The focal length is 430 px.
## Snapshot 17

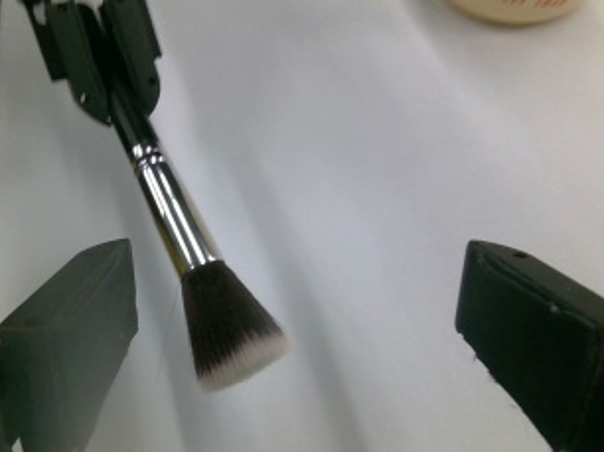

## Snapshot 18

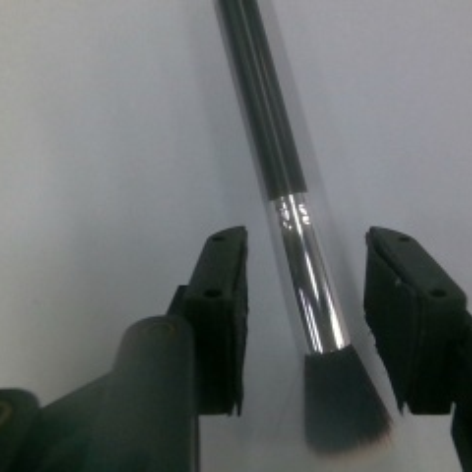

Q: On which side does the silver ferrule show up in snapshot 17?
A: left
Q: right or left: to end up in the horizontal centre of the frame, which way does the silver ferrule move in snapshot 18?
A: left
